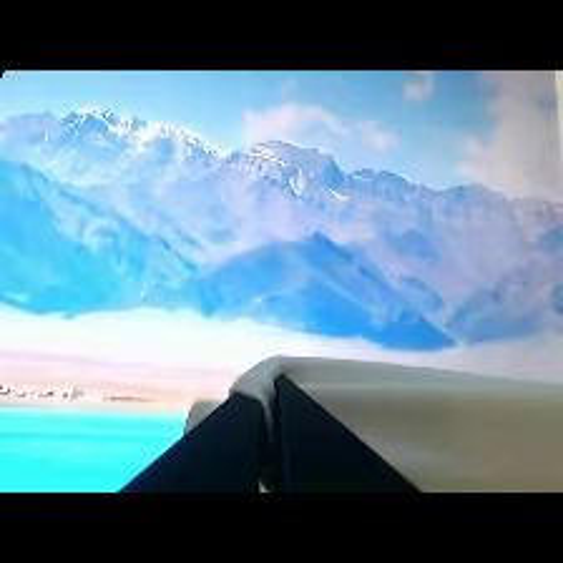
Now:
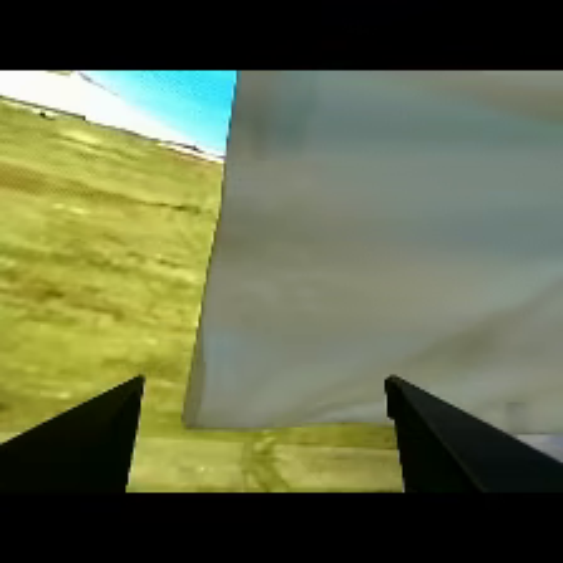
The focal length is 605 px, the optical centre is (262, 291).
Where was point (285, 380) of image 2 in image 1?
out of view
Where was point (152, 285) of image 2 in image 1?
out of view
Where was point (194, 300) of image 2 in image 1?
out of view
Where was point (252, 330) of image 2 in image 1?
out of view
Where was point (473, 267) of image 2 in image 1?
out of view
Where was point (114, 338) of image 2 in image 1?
out of view
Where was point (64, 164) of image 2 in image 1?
out of view
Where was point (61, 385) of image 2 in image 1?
out of view
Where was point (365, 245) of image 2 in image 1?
out of view
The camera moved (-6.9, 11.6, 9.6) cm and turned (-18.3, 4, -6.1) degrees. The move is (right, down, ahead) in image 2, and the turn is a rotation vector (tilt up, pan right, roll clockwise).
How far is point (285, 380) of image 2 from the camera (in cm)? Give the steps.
Match in image 1: out of view, so can't triangulate
Estimated depth ~ 31.8 cm
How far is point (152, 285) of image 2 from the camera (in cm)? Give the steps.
Match in image 1: out of view, so can't triangulate
Estimated depth ~ 29.1 cm
